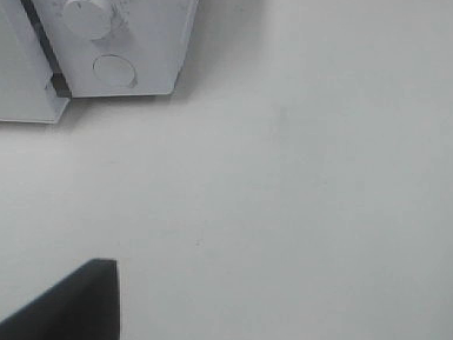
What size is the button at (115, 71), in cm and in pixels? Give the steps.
True size ≈ 3.4 cm
Edge pixels: (94, 71), (134, 71)
Size in the image = 134 - 94 = 40 px
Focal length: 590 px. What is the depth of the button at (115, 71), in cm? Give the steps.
Depth = focal length · true size / size in the image = 590 · 3.4 / 40 = 50.1 cm
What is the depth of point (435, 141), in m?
0.488
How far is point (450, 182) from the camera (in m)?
0.456
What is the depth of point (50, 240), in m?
0.439
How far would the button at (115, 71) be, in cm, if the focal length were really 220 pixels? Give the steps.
Depth = focal length · true size / size in the image = 220 · 3.4 / 40 = 18.7 cm
